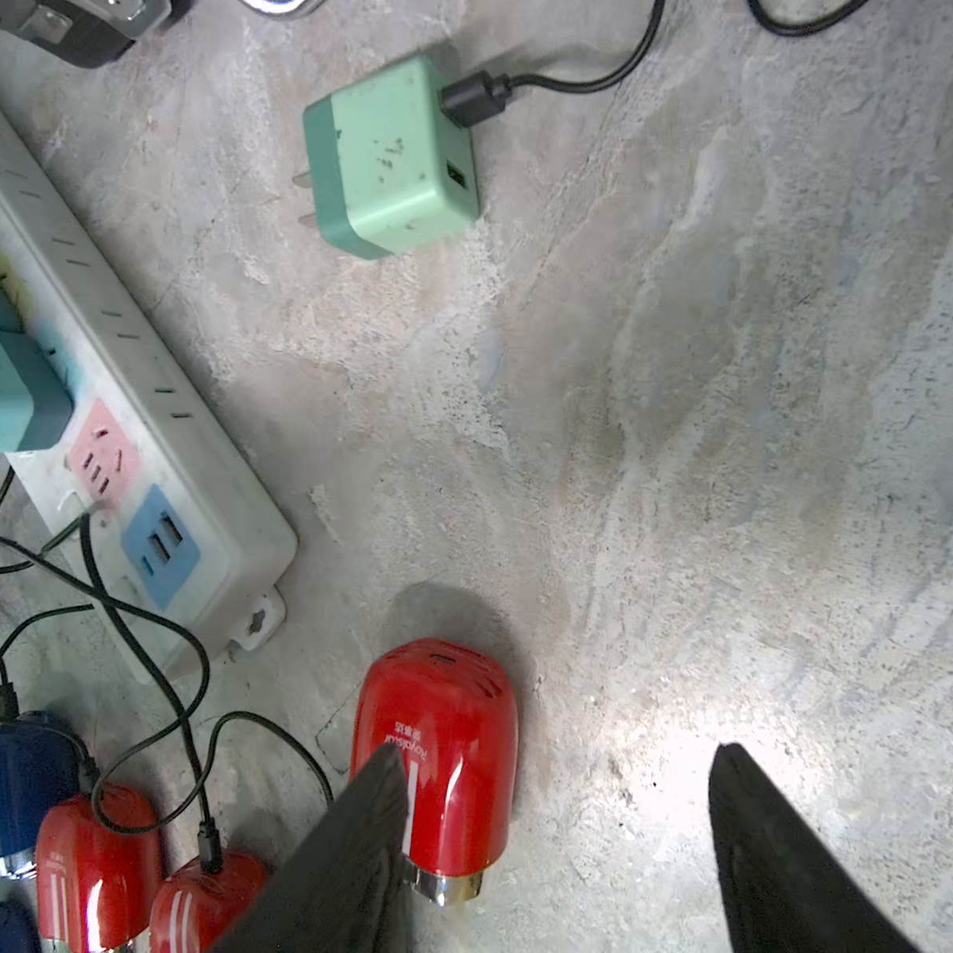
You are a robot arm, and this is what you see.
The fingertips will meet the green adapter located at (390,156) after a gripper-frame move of 1.9in left, 3.7in up and 4.6in forward.
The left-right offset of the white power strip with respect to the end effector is 5.1in left.
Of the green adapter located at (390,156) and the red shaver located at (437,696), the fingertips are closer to the red shaver.
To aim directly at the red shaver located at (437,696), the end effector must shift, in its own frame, down.
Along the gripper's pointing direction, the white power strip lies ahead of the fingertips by 3.9in.
